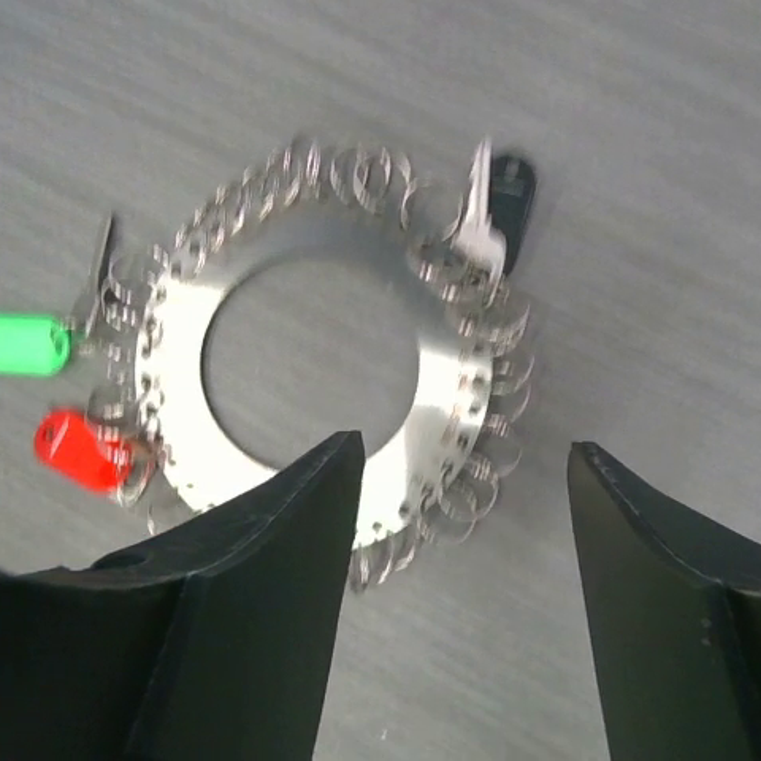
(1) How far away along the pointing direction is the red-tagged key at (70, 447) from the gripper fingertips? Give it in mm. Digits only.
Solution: 48
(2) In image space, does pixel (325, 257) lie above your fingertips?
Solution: yes
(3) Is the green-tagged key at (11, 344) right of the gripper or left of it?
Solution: left
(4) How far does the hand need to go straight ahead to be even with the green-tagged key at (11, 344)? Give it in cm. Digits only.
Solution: 8
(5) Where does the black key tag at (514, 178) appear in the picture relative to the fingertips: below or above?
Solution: above
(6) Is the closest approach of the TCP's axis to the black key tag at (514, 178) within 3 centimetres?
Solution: yes
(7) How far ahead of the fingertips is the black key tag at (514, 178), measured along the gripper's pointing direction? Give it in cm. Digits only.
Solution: 13
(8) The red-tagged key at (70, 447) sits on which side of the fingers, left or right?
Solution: left
